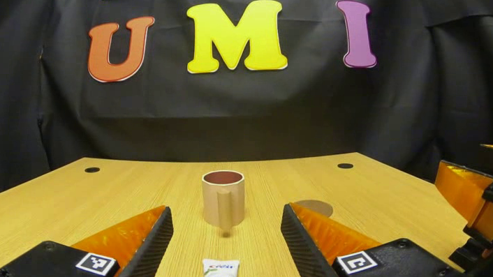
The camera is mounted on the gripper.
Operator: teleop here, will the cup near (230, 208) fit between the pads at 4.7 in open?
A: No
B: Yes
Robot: B
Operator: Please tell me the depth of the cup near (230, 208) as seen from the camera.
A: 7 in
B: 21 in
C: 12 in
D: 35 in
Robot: C
